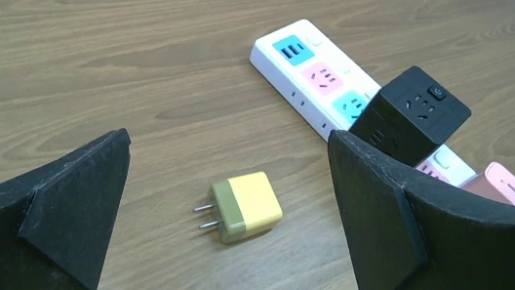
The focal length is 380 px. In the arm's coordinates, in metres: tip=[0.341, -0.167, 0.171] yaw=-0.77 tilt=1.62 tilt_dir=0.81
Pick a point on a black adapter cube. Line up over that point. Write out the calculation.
Black adapter cube: pixel (413, 114)
Going straight down, the gripper lands at: (188, 267)
Error right in the picture ≈ 0.148 m
Error up in the picture ≈ 0.087 m
Picture right, in the arm's axes = (cos(yaw), sin(yaw)) = (cos(-0.77), sin(-0.77)) = (0.718, -0.696)
Picture up, in the arm's axes = (-sin(yaw), cos(yaw)) = (0.696, 0.718)
Move = error right × picture right + error up × picture up = 0.148 × (0.718, -0.696) + 0.087 × (0.696, 0.718) = (0.167, -0.041) m
Target = tip + move = (0.341, -0.167) + (0.167, -0.041) = (0.508, -0.208) m
Distance to move = √(0.167² + (-0.041)²) = 0.172 m
Lined up to begin with (within 0.02 m)? 0.172 ≥ 0.02, so no
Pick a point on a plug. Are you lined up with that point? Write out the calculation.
Plug: pixel (244, 206)
Going straight down, the gripper lands at: (188, 267)
Error right in the picture ≈ 0.034 m
Error up in the picture ≈ 0.035 m
Picture right, in the arm's axes = (cos(yaw), sin(yaw)) = (cos(-0.77), sin(-0.77)) = (0.718, -0.696)
Picture up, in the arm's axes = (-sin(yaw), cos(yaw)) = (0.696, 0.718)
Move = error right × picture right + error up × picture up = 0.034 × (0.718, -0.696) + 0.035 × (0.696, 0.718) = (0.049, 0.001) m
Target = tip + move = (0.341, -0.167) + (0.049, 0.001) = (0.390, -0.166) m
Distance to move = √(0.049² + 0.001²) = 0.049 m
Lined up (within 0.02 m)? 0.049 ≥ 0.02, so no
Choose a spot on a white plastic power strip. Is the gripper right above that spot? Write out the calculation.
White plastic power strip: pixel (326, 87)
Going straight down, the gripper lands at: (188, 267)
Error right in the picture ≈ 0.112 m
Error up in the picture ≈ 0.156 m
Picture right, in the arm's axes = (cos(yaw), sin(yaw)) = (cos(-0.77), sin(-0.77)) = (0.718, -0.696)
Picture up, in the arm's axes = (-sin(yaw), cos(yaw)) = (0.696, 0.718)
Move = error right × picture right + error up × picture up = 0.112 × (0.718, -0.696) + 0.156 × (0.696, 0.718) = (0.189, 0.034) m
Target = tip + move = (0.341, -0.167) + (0.189, 0.034) = (0.530, -0.133) m
Distance to move = √(0.189² + 0.034²) = 0.192 m
Lined up (within 0.02 m)? 0.192 ≥ 0.02, so no
